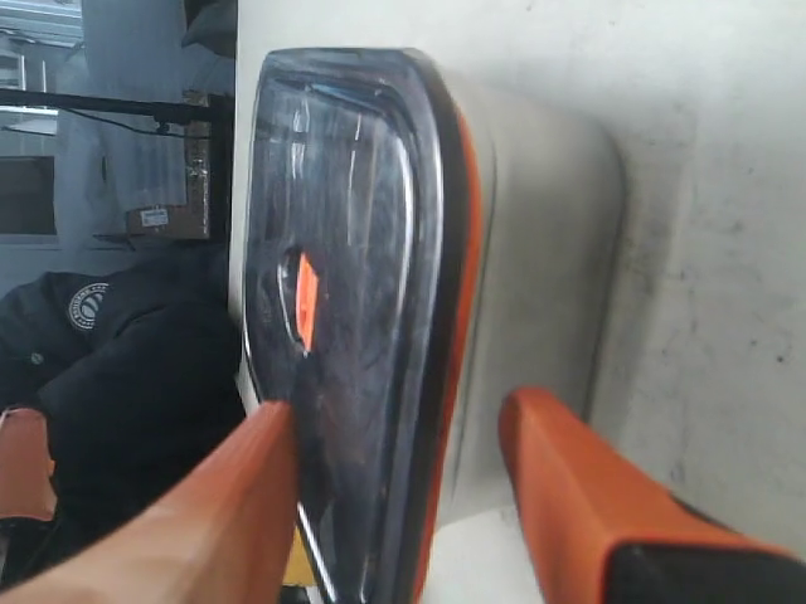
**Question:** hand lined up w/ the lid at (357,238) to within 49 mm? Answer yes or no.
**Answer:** Yes.

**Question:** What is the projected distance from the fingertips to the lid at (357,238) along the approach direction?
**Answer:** 4.2 cm.

